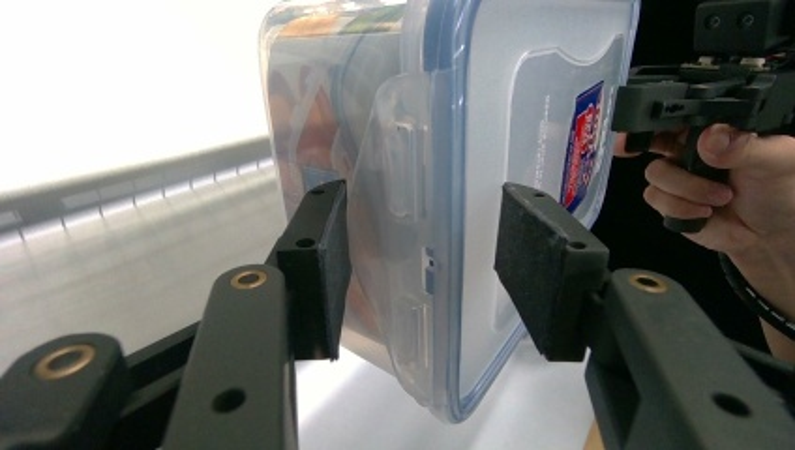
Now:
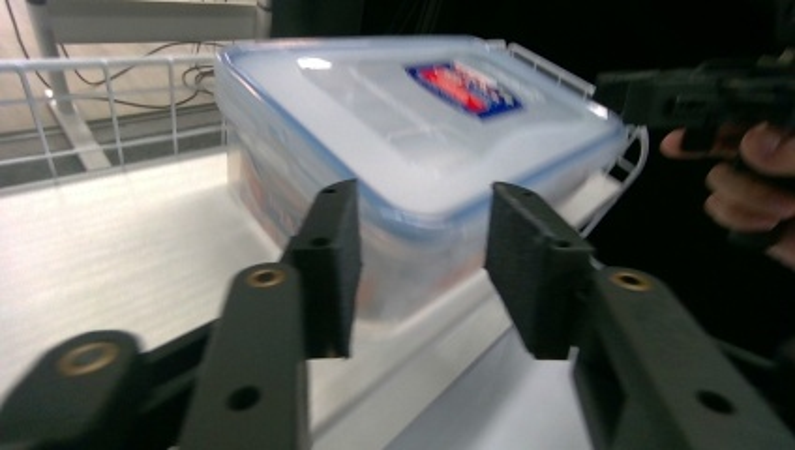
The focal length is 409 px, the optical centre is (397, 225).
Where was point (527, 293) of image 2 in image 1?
on the gripper
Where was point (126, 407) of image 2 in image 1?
on the gripper
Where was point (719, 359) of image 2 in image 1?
on the gripper
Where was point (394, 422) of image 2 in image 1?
hidden
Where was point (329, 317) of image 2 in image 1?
on the gripper
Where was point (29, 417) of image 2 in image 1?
on the gripper
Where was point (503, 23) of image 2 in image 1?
out of view
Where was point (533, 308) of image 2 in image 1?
on the gripper
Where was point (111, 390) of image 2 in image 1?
on the gripper
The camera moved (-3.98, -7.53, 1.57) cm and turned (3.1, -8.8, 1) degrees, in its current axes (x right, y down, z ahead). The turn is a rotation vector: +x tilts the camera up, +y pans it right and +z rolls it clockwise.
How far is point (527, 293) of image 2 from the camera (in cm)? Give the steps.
In image 1: it moves with the camera, so can't triangulate
Depth ~ 8.9 cm
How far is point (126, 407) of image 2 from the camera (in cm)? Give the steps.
In image 1: it moves with the camera, so can't triangulate
Depth ~ 5.6 cm
